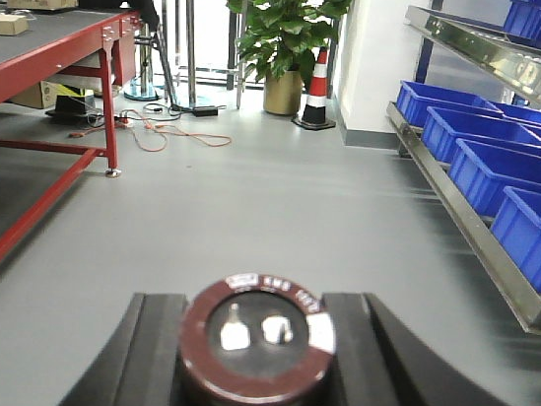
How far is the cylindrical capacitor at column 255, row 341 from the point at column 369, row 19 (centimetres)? The distance is about 284.5cm.
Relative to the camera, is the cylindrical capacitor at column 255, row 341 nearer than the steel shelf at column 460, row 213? yep
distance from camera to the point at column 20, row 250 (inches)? That's 74.4in.
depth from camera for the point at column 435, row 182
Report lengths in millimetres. Looks like 2051mm.
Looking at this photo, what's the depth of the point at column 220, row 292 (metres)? About 0.101m.
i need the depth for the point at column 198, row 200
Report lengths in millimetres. Its depth is about 2311mm.
